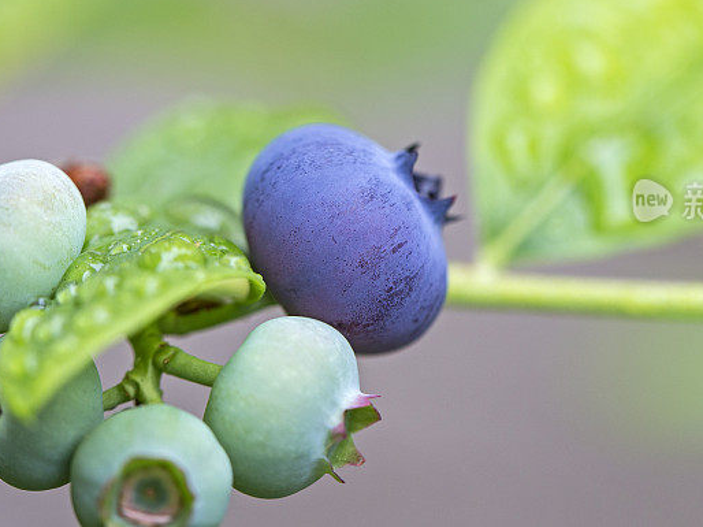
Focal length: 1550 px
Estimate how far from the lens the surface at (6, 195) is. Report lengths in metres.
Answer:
0.086 m
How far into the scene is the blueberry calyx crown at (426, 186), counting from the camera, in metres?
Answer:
0.101 m
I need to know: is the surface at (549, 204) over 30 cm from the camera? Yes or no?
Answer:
No
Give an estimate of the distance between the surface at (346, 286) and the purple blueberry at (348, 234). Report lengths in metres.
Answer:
0.003 m
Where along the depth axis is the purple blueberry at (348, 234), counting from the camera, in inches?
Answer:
3.6 in
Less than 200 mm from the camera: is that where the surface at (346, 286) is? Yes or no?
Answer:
Yes
